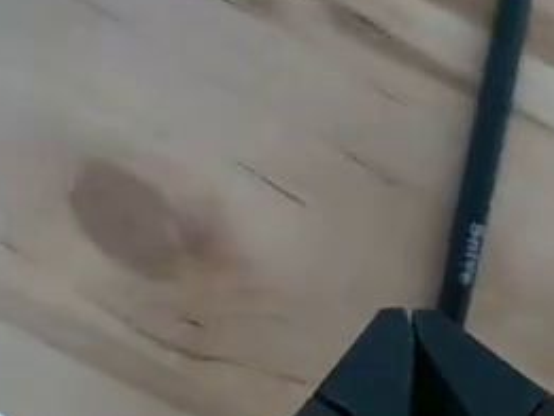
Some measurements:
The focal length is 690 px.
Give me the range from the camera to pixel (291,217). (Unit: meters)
0.135 m, roughly.
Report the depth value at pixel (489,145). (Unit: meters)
It's 0.129 m away.
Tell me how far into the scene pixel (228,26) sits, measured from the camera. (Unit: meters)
I'd say 0.136 m.
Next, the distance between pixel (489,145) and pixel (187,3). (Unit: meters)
My estimate is 0.065 m.
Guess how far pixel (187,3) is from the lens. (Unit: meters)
It's 0.137 m away.
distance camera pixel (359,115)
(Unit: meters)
I'd estimate 0.133 m.
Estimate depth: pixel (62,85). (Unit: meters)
Somewhere near 0.140 m.
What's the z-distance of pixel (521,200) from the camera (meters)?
About 0.129 m from the camera.
